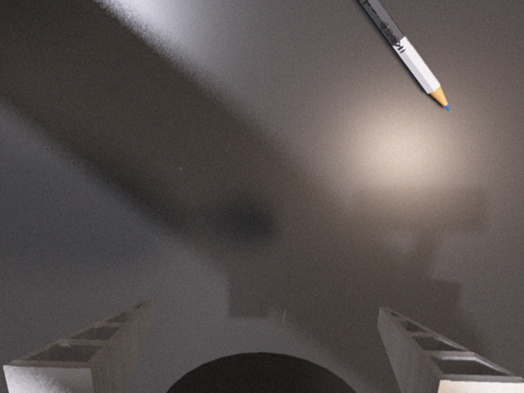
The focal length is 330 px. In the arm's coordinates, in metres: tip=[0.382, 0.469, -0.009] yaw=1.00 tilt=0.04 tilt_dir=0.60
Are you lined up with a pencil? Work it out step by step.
Pencil: at (404, 49)
Going straight down, the gripper lands at: (262, 239)
Offset right in the image ≈ 0.079 m
Offset up in the image ≈ 0.121 m
Image right, in the arm's axes = (cos(yaw), sin(yaw)) = (cos(1.00), sin(1.00)) = (0.540, 0.841)
Image up, in the arm's axes = (-sin(yaw), cos(yaw)) = (-0.841, 0.540)
Move = offset right × image right + offset up × image up = 0.079 × (0.540, 0.841) + 0.121 × (-0.841, 0.540) = (-0.059, 0.132) m
Target = tip + move = (0.382, 0.469) + (-0.059, 0.132) = (0.323, 0.601) m
Distance to move = √((-0.059)² + 0.132²) = 0.145 m
Lined up (within 0.02 m)? 0.145 ≥ 0.02, so no
